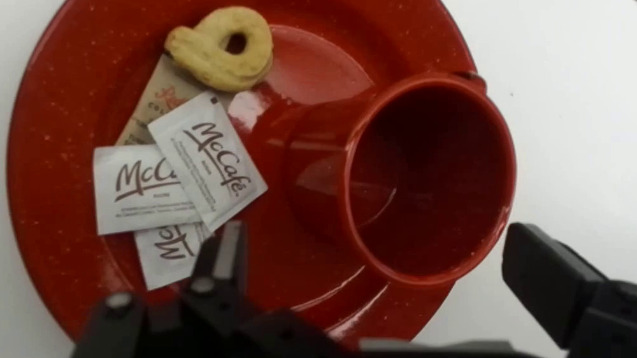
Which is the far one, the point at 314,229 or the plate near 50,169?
The point at 314,229.
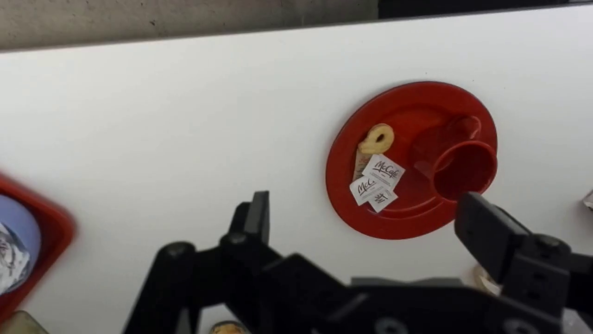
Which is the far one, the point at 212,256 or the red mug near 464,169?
The red mug near 464,169.
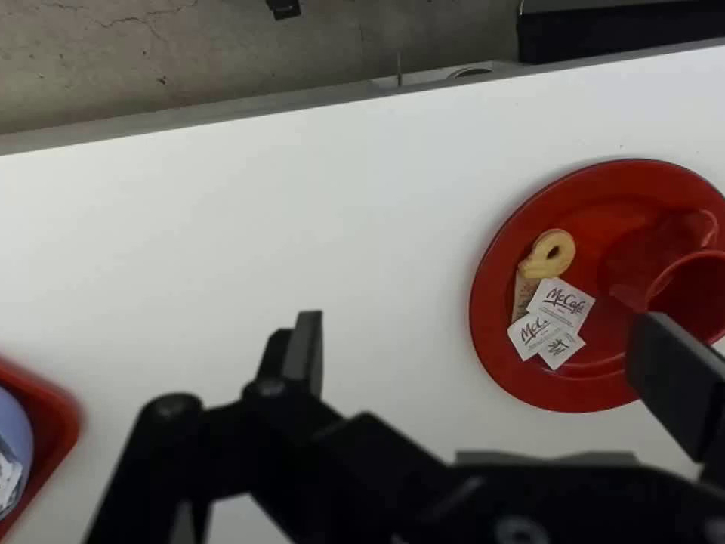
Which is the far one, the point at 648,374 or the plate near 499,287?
The plate near 499,287.
